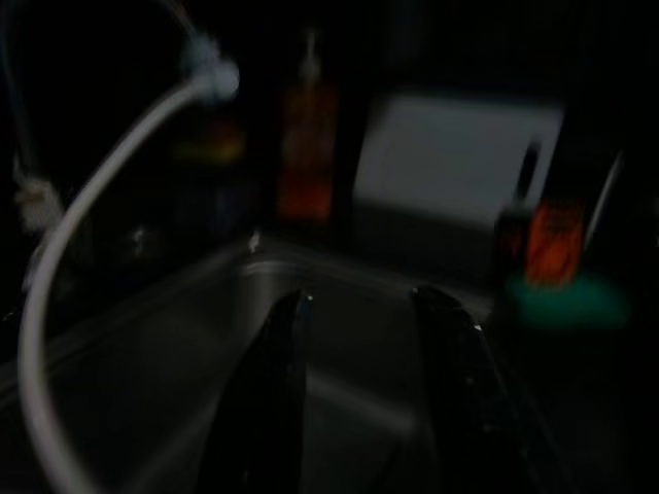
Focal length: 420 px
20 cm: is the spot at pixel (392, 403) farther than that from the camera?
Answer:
yep
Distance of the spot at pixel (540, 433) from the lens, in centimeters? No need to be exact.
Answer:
6 cm
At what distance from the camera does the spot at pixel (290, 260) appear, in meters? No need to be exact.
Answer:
0.52 m
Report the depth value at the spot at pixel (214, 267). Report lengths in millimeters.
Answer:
486 mm
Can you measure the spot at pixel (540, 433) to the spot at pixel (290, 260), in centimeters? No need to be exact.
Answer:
47 cm
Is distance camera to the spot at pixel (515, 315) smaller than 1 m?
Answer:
yep
